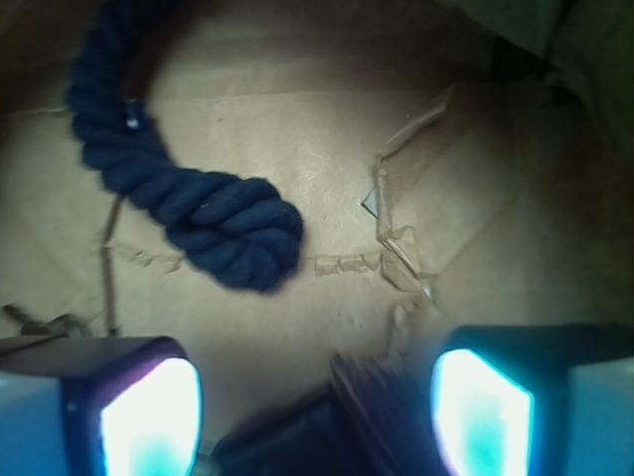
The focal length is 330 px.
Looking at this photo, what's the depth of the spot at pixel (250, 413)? That's 5in.
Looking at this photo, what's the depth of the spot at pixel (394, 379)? That's 5in.
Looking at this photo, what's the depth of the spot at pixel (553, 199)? That's 5in.
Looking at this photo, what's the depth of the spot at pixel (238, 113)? That's 5in.
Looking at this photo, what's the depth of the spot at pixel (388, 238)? That's 5in.
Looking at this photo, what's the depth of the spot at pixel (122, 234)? That's 5in.
